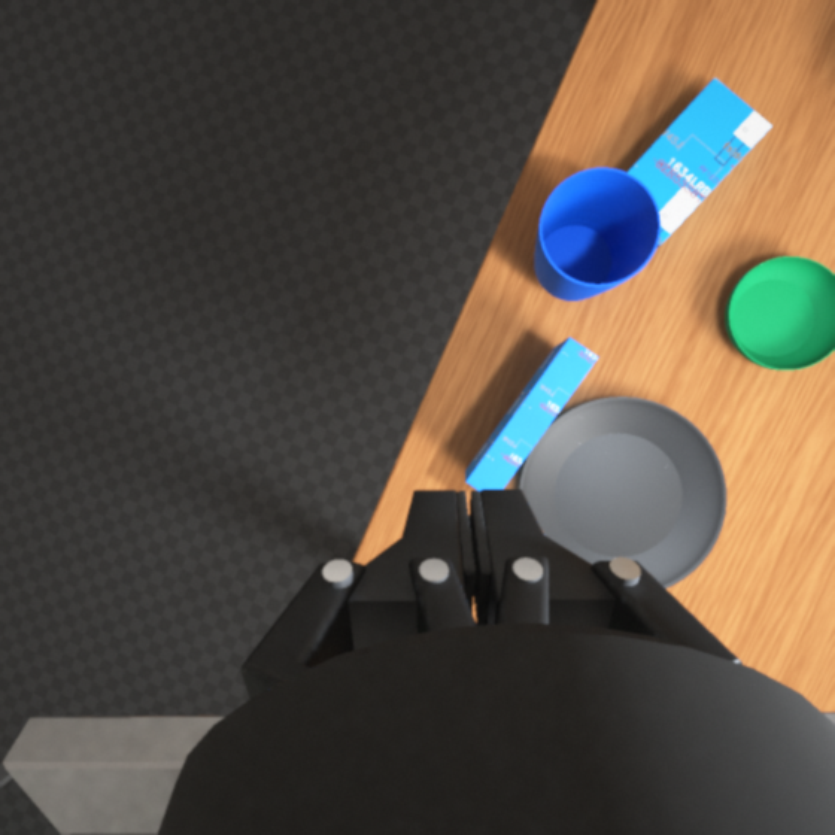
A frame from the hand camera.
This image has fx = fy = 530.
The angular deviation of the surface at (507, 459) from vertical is 90 degrees.
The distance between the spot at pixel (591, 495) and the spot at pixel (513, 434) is 5 inches.
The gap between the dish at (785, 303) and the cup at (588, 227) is 4 inches.
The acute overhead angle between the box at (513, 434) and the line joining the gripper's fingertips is 54 degrees.
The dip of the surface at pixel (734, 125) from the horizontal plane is 0 degrees.
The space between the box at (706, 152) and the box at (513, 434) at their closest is 5 inches.
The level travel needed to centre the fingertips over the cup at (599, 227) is 8 inches.
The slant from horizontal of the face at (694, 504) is 17 degrees.
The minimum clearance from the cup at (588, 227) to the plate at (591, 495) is 4 inches.
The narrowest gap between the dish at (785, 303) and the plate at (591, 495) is 3 inches.
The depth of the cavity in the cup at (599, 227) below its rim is 4 inches.
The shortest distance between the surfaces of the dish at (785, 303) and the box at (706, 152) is 3 inches.
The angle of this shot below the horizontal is 85 degrees.
